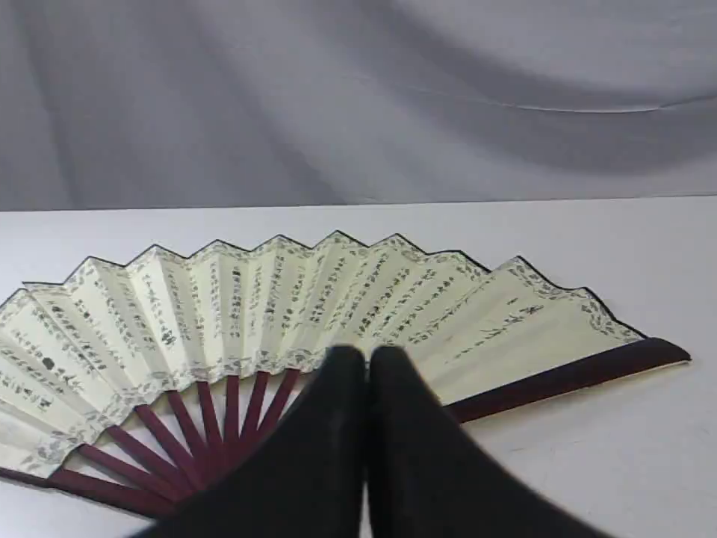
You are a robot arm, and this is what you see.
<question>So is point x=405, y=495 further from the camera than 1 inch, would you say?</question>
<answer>yes</answer>
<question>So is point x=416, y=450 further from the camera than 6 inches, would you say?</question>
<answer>no</answer>
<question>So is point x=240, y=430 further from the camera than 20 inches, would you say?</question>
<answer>no</answer>
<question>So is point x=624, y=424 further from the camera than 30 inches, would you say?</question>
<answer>no</answer>
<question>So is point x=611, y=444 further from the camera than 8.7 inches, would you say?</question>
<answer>yes</answer>
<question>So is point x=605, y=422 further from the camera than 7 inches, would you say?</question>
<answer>yes</answer>
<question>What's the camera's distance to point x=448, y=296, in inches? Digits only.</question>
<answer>21.0</answer>
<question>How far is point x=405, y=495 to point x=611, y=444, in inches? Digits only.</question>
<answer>14.0</answer>
